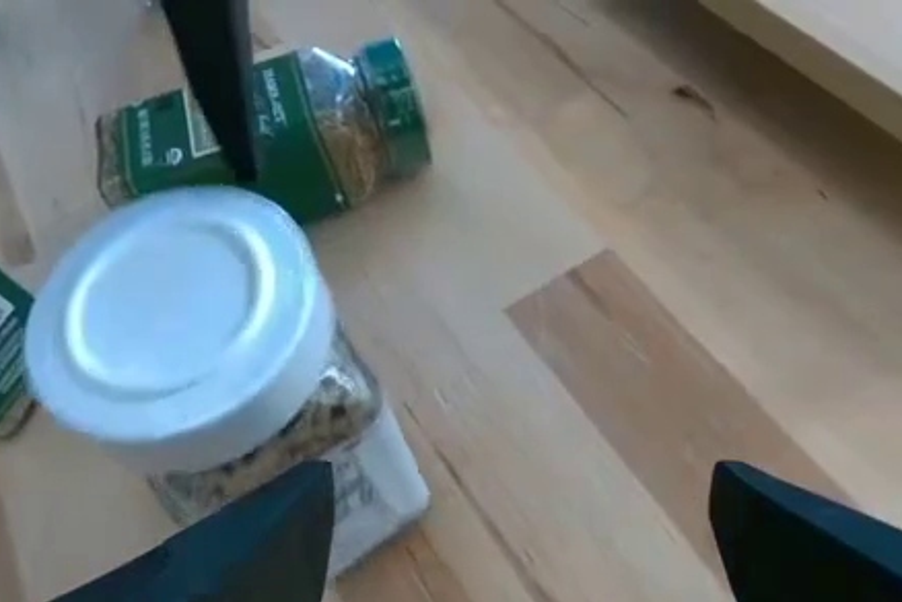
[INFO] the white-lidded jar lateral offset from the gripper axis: 0.049 m left
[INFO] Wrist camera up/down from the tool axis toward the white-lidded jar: up
